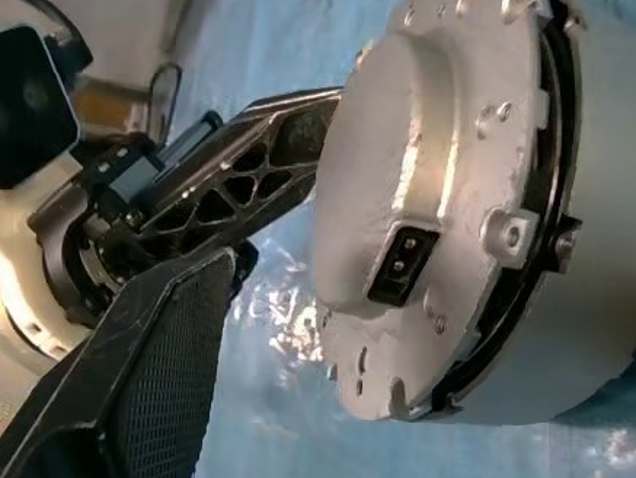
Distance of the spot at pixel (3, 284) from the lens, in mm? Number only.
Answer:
171
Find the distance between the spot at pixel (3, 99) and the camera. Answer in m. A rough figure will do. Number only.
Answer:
0.16
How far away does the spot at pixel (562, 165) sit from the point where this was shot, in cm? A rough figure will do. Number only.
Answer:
8
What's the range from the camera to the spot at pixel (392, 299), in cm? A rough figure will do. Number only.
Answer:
9
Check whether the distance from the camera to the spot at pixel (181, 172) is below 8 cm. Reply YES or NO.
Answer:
NO.
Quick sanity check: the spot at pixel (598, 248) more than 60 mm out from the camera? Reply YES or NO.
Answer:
YES.
